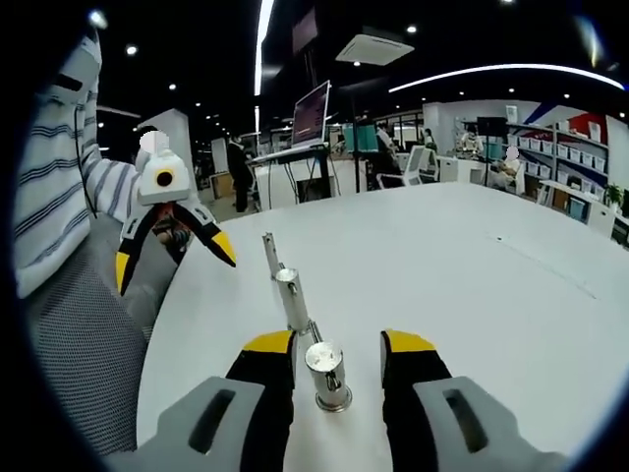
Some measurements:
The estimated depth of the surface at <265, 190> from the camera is 1882 mm.
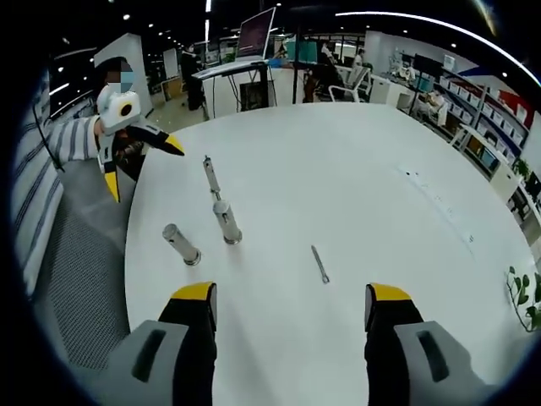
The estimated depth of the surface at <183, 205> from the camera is 264 mm.
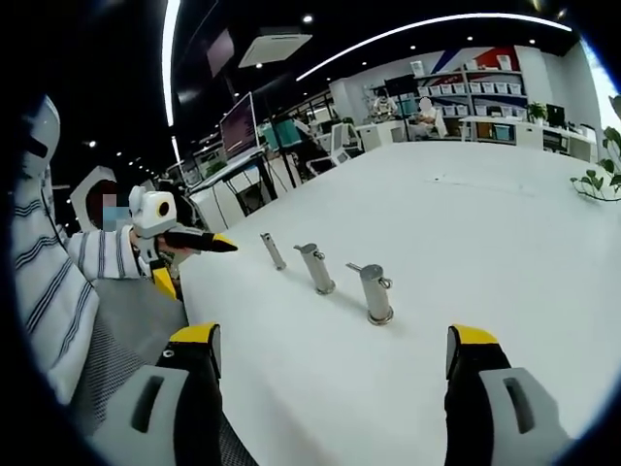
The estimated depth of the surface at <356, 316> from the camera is 203 mm.
